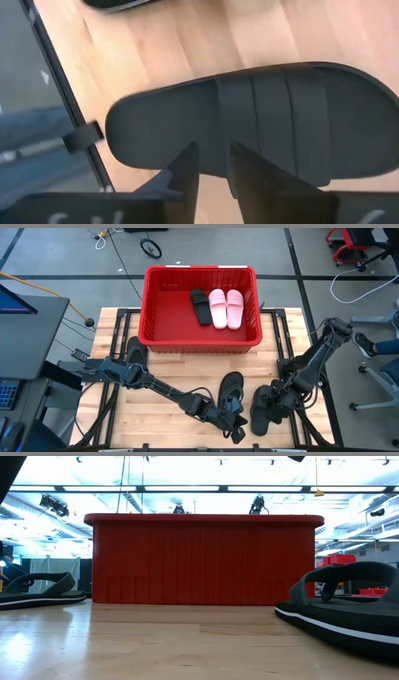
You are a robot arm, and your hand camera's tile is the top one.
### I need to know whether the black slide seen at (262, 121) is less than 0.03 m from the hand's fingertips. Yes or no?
No

